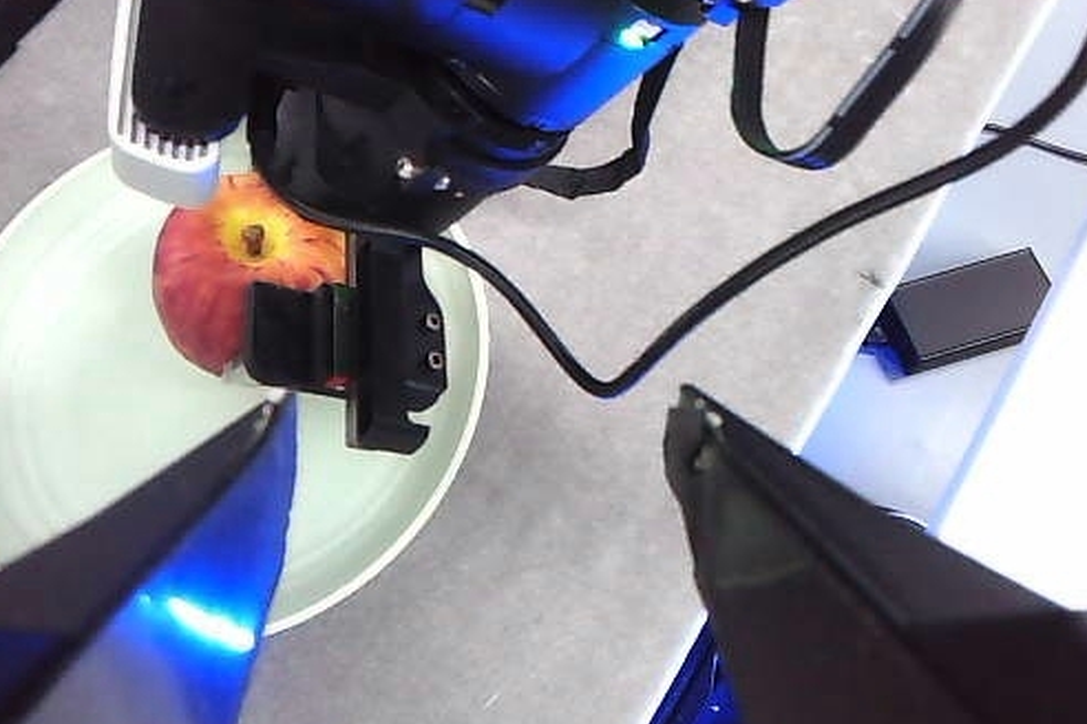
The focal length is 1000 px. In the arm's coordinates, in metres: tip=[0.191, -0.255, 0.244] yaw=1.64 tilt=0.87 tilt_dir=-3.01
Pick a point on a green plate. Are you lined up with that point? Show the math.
Green plate: pixel (67, 400)
Going straight down, the gripper lands at: (543, 640)
Gap right in the image ≈ -0.178 m
Gap up in the image ≈ 0.085 m
Image right, in the arm's axes = (cos(yaw), sin(yaw)) = (cos(1.64), sin(1.64)) = (-0.069, 0.998)
Image up, in the arm's axes = (-sin(yaw), cos(yaw)) = (-0.998, -0.069)
Move = gap right × image right + gap up × image up = -0.178 × (-0.069, 0.998) + 0.085 × (-0.998, -0.069) = (-0.073, -0.184) m
Goal = tip + move = (0.191, -0.255) + (-0.073, -0.184) = (0.118, -0.439) m
Distance to move = √((-0.073)² + (-0.184)²) = 0.198 m
Lined up (within 0.02 m)? 0.198 ≥ 0.02, so no
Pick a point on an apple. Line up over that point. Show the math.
Apple: pixel (235, 241)
Going straight down, the gripper lands at: (543, 640)
Gap right in the image ≈ -0.093 m
Gap up in the image ≈ 0.110 m
Image right, in the arm's axes = (cos(yaw), sin(yaw)) = (cos(1.64), sin(1.64)) = (-0.069, 0.998)
Image up, in the arm's axes = (-sin(yaw), cos(yaw)) = (-0.998, -0.069)
Move = gap right × image right + gap up × image up = -0.093 × (-0.069, 0.998) + 0.110 × (-0.998, -0.069) = (-0.103, -0.100) m
Goal = tip + move = (0.191, -0.255) + (-0.103, -0.100) = (0.088, -0.355) m
Distance to move = √((-0.103)² + (-0.100)²) = 0.144 m
Lined up before moving (within 0.02 m)? 0.144 ≥ 0.02, so no
